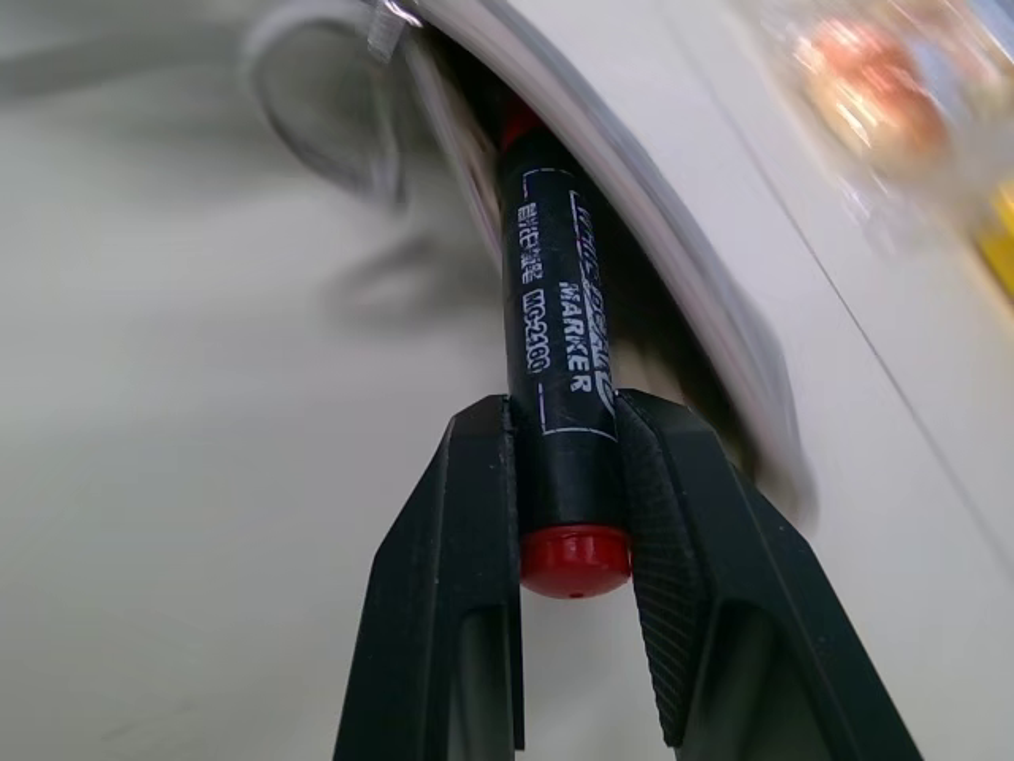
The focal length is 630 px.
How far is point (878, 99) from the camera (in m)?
0.345
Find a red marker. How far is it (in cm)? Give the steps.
Pixel: (560, 343)
Edge pixels: (507, 363), (609, 356)
Span in pixels = √((609 − 507)² + (363 − 356)²) = 102 px
True span ≈ 1.7 cm
Depth = focal length × true span / span in pixels = 630 × 1.7 / 102 = 10.5 cm
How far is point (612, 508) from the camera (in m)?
0.084
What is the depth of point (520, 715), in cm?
6.4
